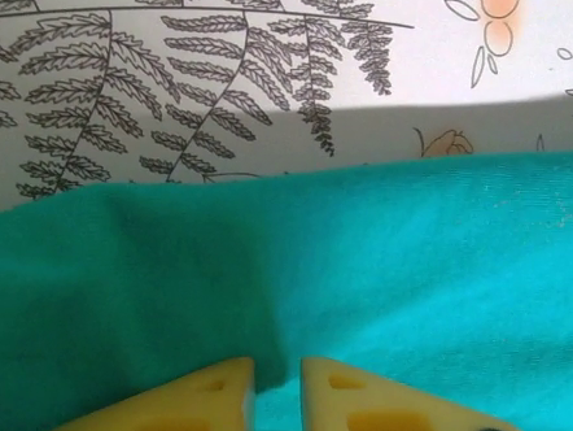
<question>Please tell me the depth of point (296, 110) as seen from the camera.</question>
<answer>10.4 cm</answer>
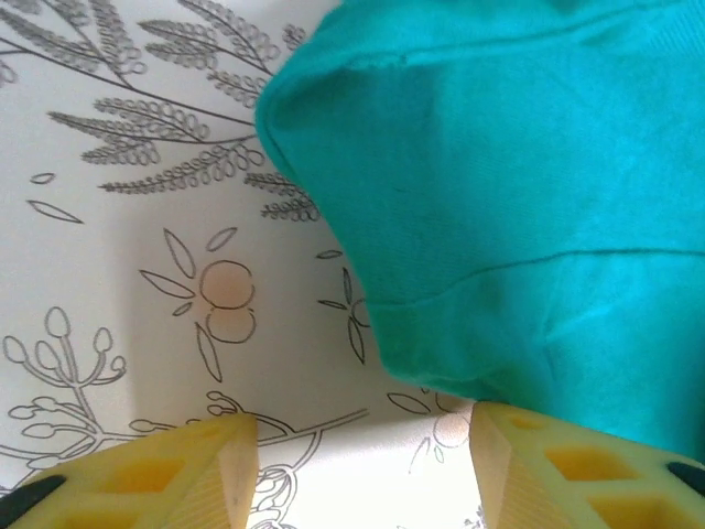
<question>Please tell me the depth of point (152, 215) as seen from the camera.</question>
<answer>8.0 cm</answer>
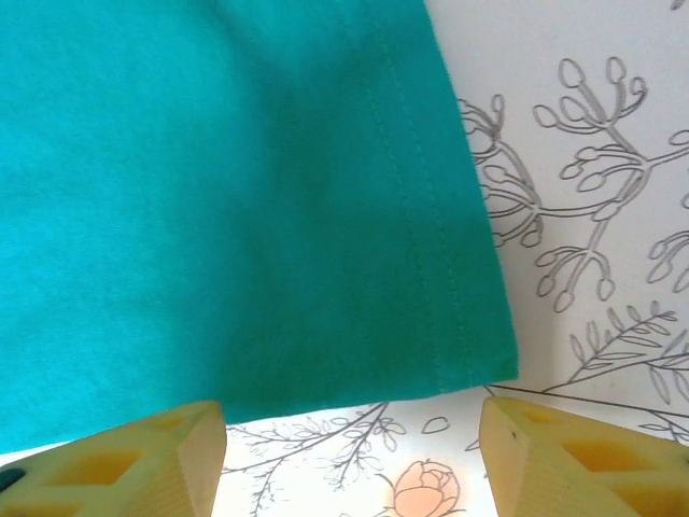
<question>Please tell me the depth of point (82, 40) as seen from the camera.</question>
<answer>9.7 cm</answer>
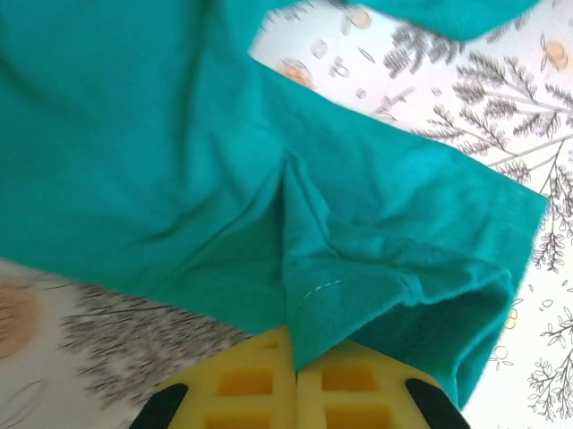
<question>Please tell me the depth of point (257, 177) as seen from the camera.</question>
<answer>13.5 cm</answer>
